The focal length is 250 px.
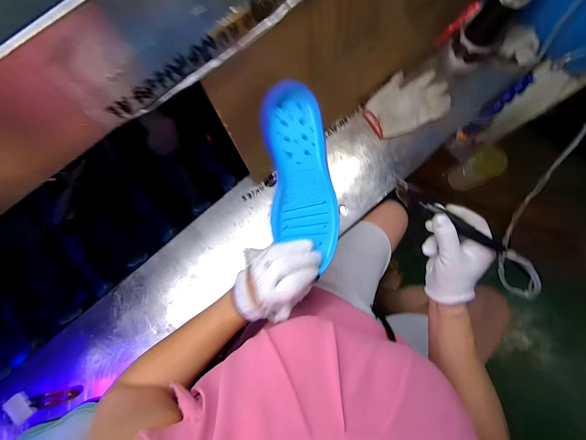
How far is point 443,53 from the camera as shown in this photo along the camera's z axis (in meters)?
0.603

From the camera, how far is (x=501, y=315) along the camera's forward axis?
0.538 meters

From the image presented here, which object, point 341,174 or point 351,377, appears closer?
point 351,377

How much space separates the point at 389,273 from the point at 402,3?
82.4 centimetres

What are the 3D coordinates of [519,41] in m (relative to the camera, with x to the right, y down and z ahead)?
(0.511, -0.402, 0.574)

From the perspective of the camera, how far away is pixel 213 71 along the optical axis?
0.283 meters

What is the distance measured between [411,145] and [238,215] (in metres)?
0.418

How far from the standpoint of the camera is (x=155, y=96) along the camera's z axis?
25.3 centimetres

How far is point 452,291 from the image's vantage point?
32.0cm

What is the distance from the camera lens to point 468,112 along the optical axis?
669mm

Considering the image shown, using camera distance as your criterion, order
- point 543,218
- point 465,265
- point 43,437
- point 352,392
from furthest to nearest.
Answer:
point 543,218 → point 43,437 → point 465,265 → point 352,392

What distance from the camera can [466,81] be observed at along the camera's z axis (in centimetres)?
63.0

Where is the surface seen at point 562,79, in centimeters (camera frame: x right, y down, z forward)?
(62.7, -32.6, 59.3)

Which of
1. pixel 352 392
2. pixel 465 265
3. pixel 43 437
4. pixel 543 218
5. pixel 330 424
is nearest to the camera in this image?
pixel 330 424

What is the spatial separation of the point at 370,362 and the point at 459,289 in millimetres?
147

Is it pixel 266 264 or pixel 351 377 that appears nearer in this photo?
pixel 351 377

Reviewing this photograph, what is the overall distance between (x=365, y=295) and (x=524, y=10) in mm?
709

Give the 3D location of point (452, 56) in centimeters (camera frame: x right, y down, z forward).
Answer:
(37.1, -38.0, 59.1)

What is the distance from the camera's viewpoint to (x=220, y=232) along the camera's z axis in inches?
21.95

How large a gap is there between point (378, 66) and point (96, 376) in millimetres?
851

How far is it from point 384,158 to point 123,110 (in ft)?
1.616

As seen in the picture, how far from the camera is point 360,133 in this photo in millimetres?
579

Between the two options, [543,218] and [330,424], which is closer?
[330,424]
